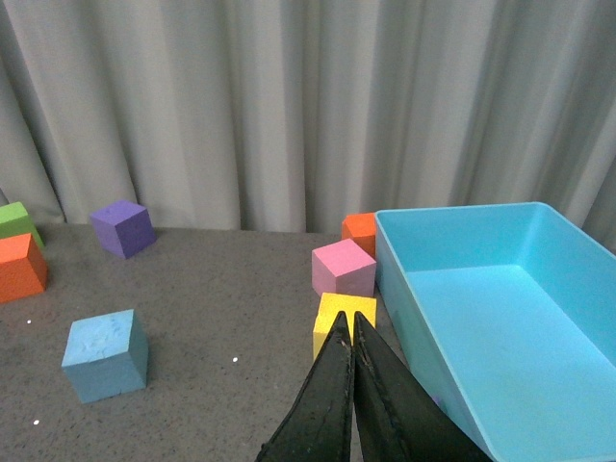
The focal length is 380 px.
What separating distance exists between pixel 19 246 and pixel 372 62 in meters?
0.524

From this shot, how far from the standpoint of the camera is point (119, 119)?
1.891ft

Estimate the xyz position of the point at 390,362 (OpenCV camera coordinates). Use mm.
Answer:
(17, 26, 79)

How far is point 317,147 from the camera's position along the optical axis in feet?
2.007

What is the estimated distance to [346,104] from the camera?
1.839ft

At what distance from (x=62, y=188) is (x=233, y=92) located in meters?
0.336

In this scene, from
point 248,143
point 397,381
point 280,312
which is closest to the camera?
point 397,381

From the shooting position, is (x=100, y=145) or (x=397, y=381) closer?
(x=397, y=381)

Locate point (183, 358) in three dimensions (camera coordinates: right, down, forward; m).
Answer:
(-0.137, 0.135, 0.419)

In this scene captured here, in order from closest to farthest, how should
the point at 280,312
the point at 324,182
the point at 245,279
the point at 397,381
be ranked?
the point at 397,381
the point at 280,312
the point at 245,279
the point at 324,182

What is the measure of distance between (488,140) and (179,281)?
0.522 meters

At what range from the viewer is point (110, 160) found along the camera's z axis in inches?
22.99

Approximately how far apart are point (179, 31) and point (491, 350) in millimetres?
537

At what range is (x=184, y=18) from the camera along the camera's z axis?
47.7 cm

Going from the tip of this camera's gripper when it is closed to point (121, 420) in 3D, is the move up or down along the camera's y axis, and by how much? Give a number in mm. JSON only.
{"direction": "down", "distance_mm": 152}

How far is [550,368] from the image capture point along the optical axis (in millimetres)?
403

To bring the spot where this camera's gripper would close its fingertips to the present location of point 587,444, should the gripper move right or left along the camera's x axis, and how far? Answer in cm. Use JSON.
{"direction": "right", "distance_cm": 23.9}

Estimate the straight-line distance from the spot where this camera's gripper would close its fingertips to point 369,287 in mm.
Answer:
387

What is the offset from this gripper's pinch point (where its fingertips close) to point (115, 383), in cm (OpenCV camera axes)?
(-19.6, 12.2, 27.0)

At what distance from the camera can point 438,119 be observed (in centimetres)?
55.9

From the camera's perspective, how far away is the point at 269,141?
0.567 metres

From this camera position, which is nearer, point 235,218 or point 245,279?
point 245,279

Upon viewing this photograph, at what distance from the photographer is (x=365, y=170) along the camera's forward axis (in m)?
0.595

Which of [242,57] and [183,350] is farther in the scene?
[242,57]

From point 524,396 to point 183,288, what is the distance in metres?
0.418

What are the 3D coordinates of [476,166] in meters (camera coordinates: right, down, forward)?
(0.285, -0.118, 0.645)

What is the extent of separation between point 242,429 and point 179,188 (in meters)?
0.398
